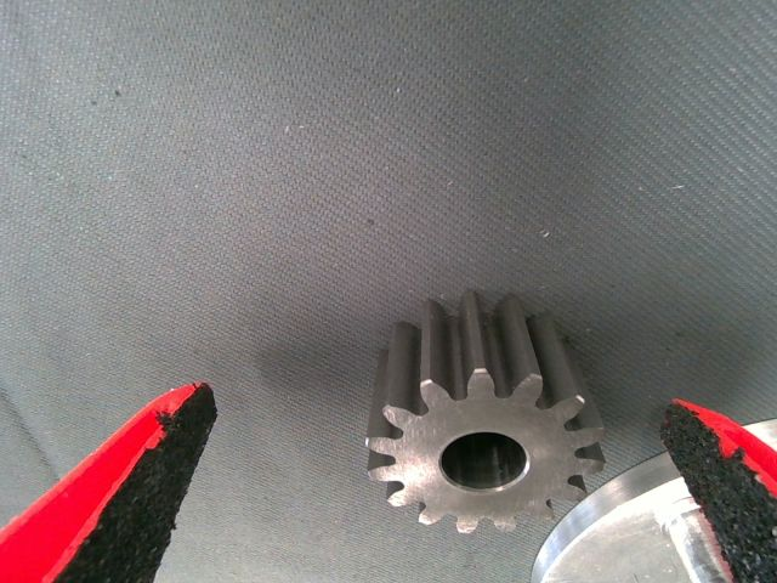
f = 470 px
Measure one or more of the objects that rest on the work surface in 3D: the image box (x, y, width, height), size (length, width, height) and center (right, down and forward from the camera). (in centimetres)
metal gear: [367, 292, 236, 241]; [3.9, 3.7, 2.5]; [1.7, 2.2, 9.1] cm

